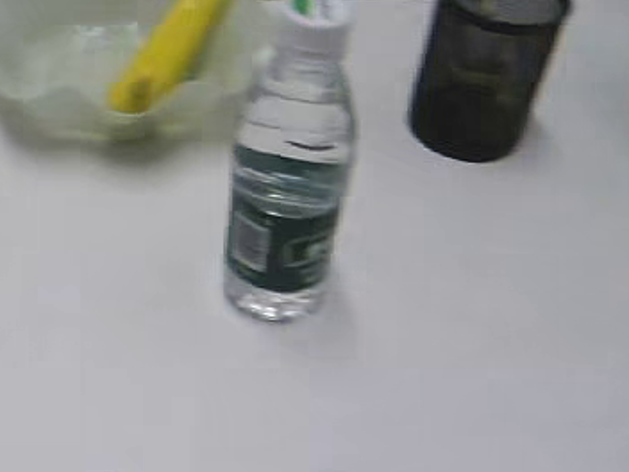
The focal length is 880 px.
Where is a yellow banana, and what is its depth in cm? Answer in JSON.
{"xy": [176, 31], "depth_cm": 58.2}
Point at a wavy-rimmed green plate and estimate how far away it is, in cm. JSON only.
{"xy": [25, 20], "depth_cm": 63.1}
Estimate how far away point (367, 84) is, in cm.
64.2
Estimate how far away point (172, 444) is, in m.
0.42
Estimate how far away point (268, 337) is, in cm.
46.8
